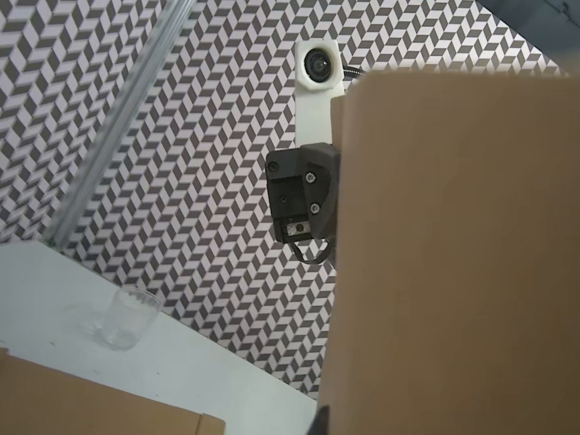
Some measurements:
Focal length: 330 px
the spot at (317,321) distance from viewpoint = 31.6 inches.
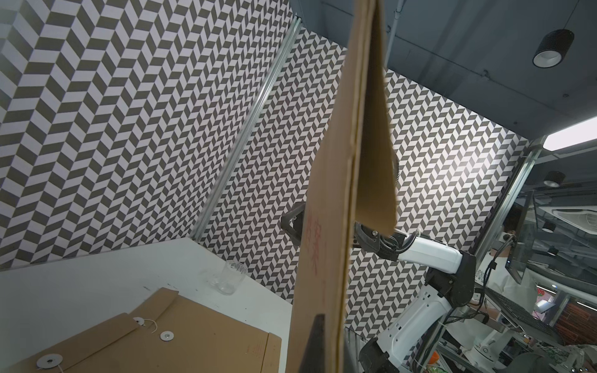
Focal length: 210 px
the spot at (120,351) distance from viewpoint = 14.4 inches.
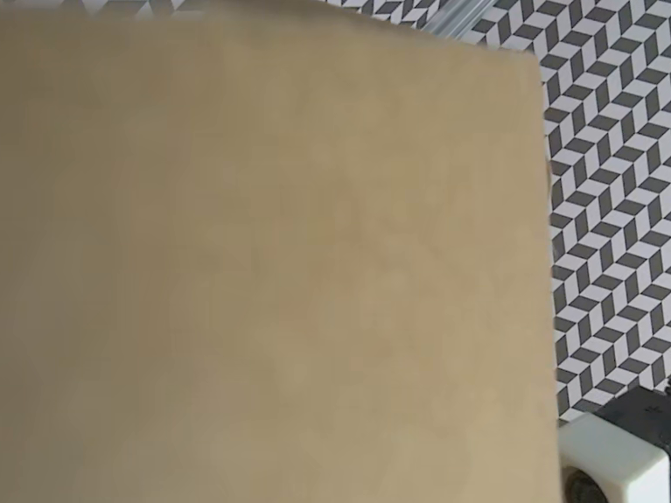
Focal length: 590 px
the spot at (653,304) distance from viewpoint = 26.1 inches.
